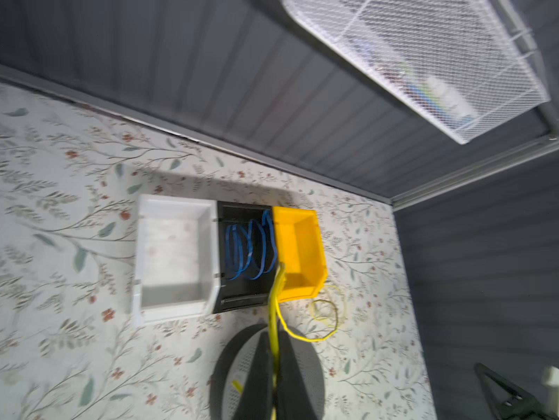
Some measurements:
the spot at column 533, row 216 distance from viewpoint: 0.625 meters
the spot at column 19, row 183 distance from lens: 0.339 meters
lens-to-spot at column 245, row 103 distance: 0.491 meters
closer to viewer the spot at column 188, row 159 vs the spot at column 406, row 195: the spot at column 188, row 159
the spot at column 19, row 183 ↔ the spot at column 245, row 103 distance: 0.392 meters
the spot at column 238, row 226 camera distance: 0.471 meters
